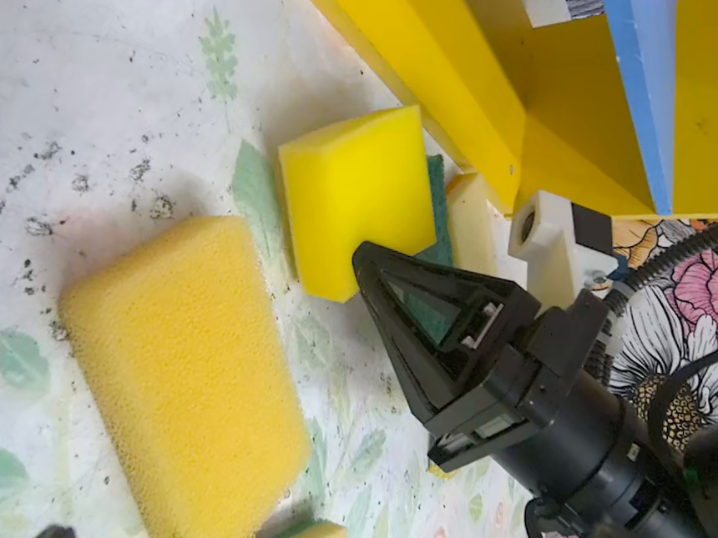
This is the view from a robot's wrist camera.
The real width of the smooth bright-yellow foam sponge at 169,319 is roughly 73 mm.
The longest visible dimension of the smooth bright-yellow foam sponge at 169,319 is 115 mm.
Relative to the camera, the smooth bright-yellow foam sponge at 169,319 sits at a depth of 189 mm.
